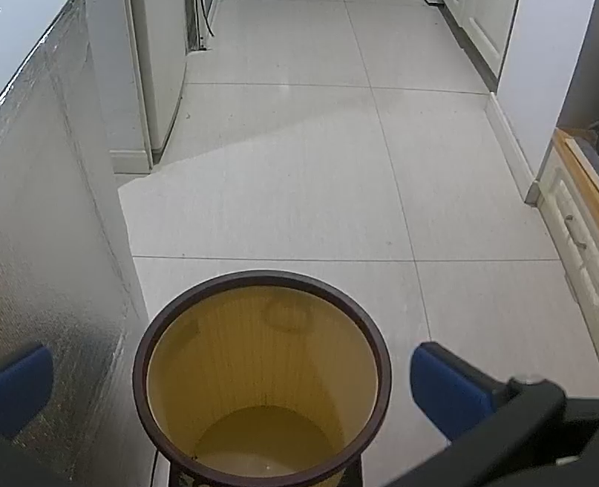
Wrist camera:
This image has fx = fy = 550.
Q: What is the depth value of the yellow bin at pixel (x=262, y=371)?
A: Estimated at 69.7 centimetres.
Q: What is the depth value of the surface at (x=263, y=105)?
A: Estimated at 174.0 centimetres.
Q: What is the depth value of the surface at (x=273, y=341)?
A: Estimated at 66.0 centimetres.
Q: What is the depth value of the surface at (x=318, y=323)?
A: Estimated at 61.9 centimetres.
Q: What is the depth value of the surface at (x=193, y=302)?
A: Estimated at 57.9 centimetres.
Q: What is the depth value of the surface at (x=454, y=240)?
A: Estimated at 136.8 centimetres.
